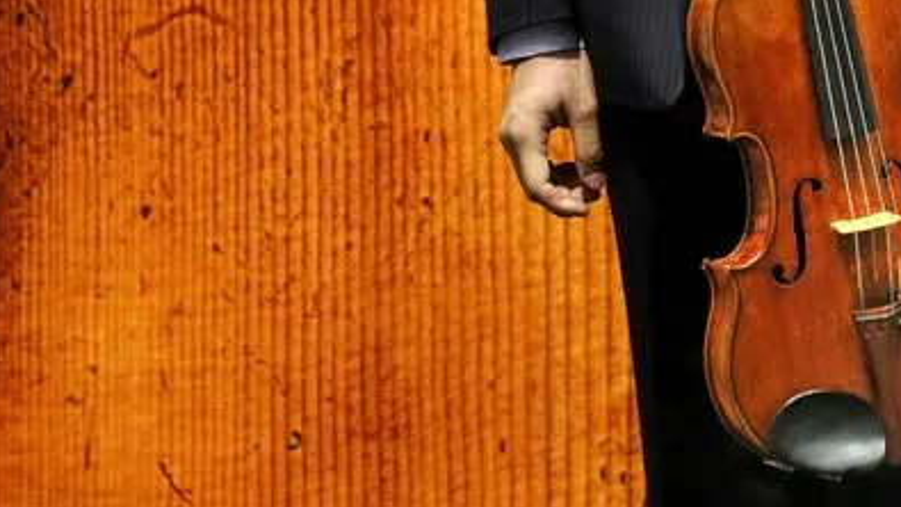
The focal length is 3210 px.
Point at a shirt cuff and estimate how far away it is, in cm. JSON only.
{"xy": [537, 42], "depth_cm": 265.3}
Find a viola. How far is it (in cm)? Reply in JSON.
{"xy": [831, 161], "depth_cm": 233.0}
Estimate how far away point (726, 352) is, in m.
2.309
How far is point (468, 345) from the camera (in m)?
3.133
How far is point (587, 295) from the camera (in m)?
3.122
